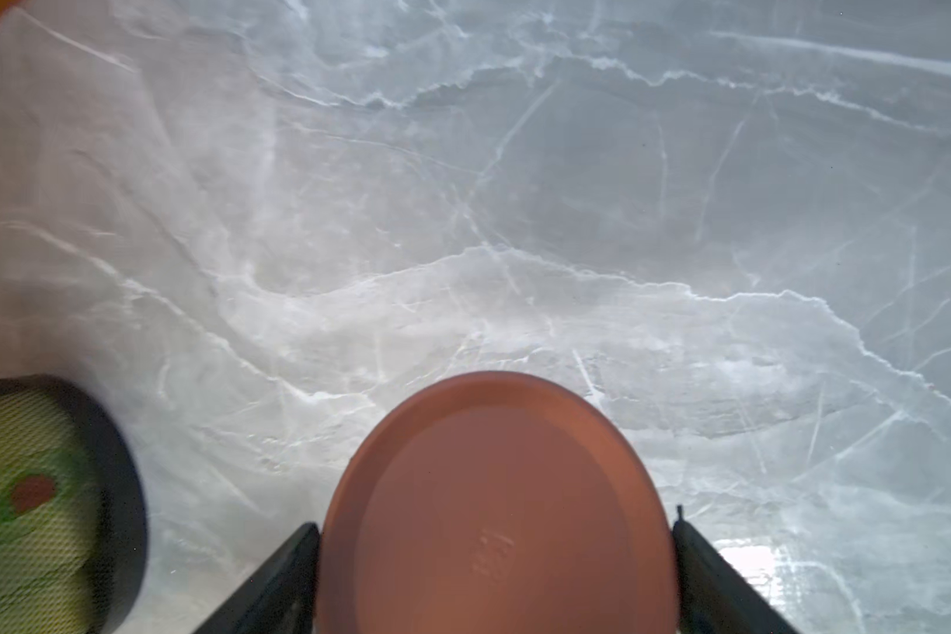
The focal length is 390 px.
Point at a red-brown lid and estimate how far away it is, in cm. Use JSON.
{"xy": [493, 463], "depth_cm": 8.8}
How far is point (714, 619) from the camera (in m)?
0.08
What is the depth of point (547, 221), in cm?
18.7
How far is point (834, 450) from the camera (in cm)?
16.2
